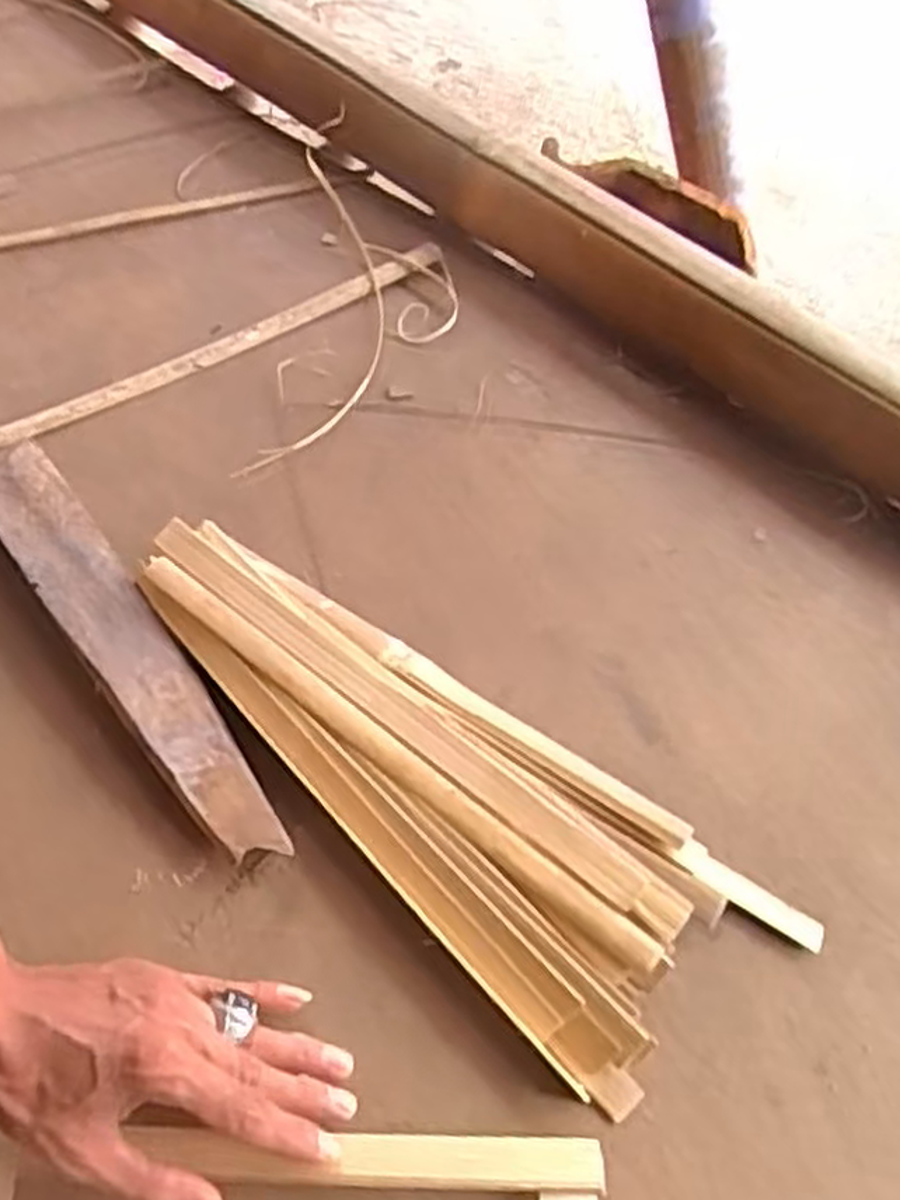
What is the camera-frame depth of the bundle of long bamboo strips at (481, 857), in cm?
54.9
